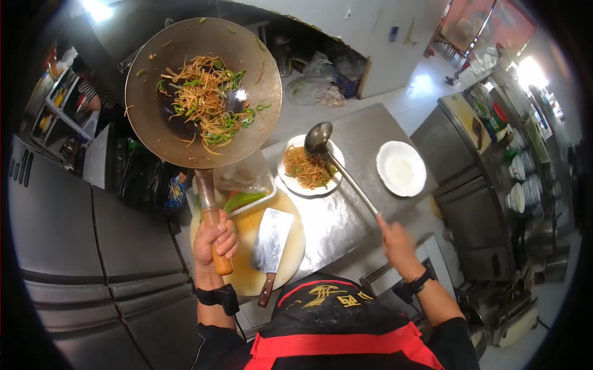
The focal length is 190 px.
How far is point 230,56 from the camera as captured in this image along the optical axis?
42.4 cm

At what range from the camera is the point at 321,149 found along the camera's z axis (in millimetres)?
550

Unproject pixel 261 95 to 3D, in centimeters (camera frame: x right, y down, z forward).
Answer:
(-10.5, -26.1, 48.6)

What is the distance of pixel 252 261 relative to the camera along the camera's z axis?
1.930 ft

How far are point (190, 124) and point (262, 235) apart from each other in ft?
1.343

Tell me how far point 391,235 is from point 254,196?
1.394ft

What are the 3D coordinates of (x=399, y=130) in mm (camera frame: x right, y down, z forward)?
(479, -275, 789)

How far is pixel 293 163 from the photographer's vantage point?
668 millimetres

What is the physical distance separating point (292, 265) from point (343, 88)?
188.5cm

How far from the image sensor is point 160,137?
0.317 metres

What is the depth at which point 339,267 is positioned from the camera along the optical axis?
138.0 cm

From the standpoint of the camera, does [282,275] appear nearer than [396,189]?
Yes

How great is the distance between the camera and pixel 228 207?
56.9cm

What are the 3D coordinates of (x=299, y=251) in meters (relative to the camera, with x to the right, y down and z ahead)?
(0.003, 0.208, 0.599)

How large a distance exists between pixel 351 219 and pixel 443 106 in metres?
1.056

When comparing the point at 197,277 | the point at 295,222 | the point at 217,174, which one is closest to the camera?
the point at 197,277

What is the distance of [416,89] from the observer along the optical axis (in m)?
2.256

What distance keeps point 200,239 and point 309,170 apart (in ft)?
1.410

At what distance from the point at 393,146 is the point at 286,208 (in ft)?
1.647

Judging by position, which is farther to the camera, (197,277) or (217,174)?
(217,174)

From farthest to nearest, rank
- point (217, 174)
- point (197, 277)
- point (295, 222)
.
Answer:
point (295, 222) > point (217, 174) > point (197, 277)

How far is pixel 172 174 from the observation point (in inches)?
48.62

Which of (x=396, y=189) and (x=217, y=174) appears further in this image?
(x=396, y=189)
